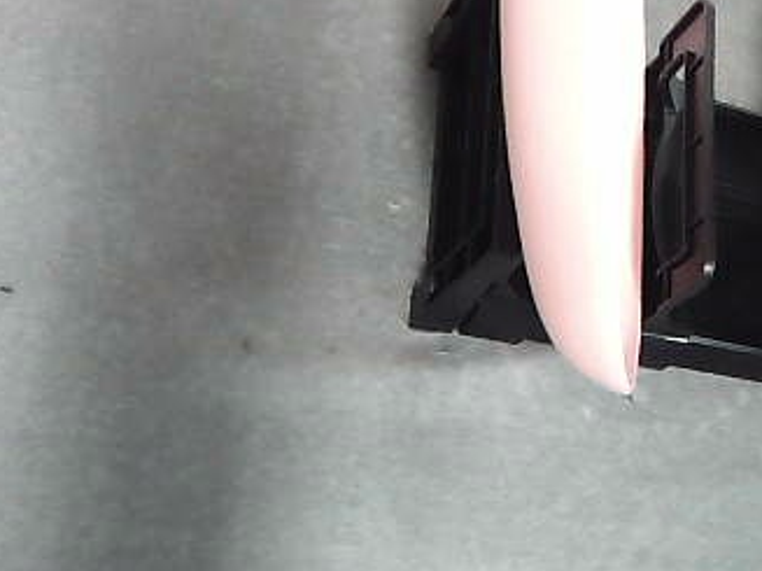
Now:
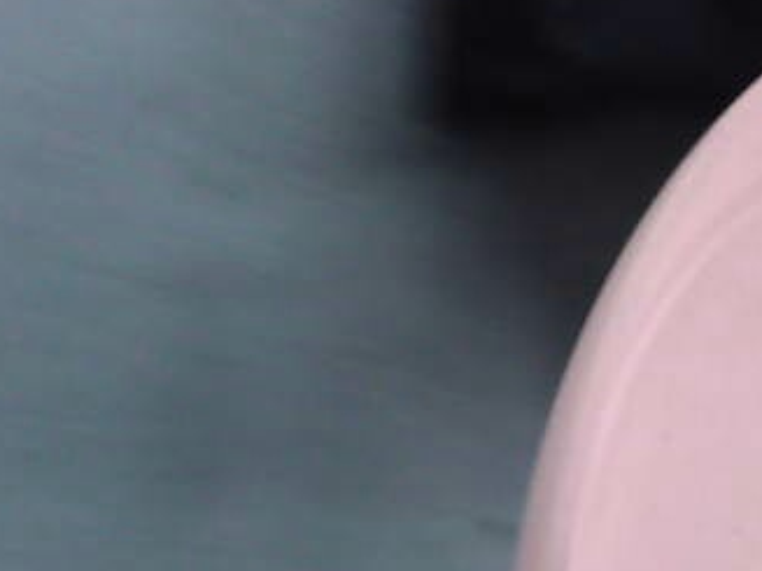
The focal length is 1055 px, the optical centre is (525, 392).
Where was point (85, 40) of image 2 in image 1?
[170, 217]
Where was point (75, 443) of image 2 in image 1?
[118, 543]
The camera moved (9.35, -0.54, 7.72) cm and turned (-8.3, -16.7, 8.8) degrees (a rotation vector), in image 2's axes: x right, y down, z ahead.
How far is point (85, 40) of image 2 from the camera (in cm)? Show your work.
Same point in image 1: (170, 217)
Lens distortion: small
Corrected for the turn = (170, 217) rotated by (8.3, 16.7, -8.8) degrees = (450, 102)
Shift in x = 450 - 85 = 365 px
Pixels from centre = 450 - 525 = -75 px
Depth = (focal length * move right - pixels from centre * move ahead) / shift = (1055 * 9.35 - (-75) * 7.72) / 365 = (9864.25 - (-579)) / 365 = 10443.25 / 365 = 28.6 cm
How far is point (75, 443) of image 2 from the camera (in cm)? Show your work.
Same point in image 1: (118, 543)
Lens distortion: small
Corrected for the turn = (118, 543) rotated by (8.3, 16.7, -8.8) degrees = (460, 417)
Shift in x = 460 - 75 = 385 px
Pixels from centre = 460 - 525 = -65 px
Depth = (focal length * move right - pixels from centre * move ahead) / shift = (1055 * 9.35 - (-65) * 7.72) / 385 = (9864.25 - (-501.8)) / 385 = 10366.05 / 385 = 26.9 cm
